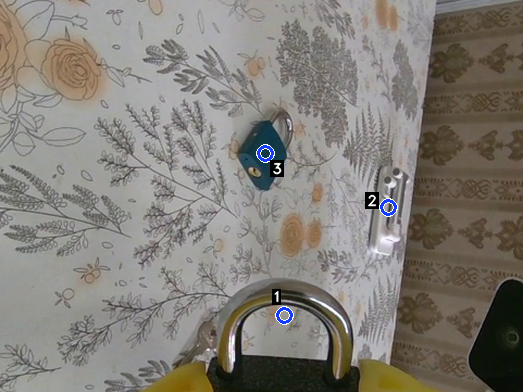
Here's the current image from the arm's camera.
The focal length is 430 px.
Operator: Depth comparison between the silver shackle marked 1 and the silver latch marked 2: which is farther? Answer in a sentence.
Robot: Of the silver shackle marked 1 and the silver latch marked 2, the camera is farther from the silver latch.
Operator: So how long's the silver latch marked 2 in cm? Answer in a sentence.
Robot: At full length, the silver latch marked 2 measures close to 11.2 centimeters.
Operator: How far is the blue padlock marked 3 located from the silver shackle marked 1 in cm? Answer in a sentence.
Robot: The real-world distance between the blue padlock marked 3 and the silver shackle marked 1 is approximately 14.9 centimeters.
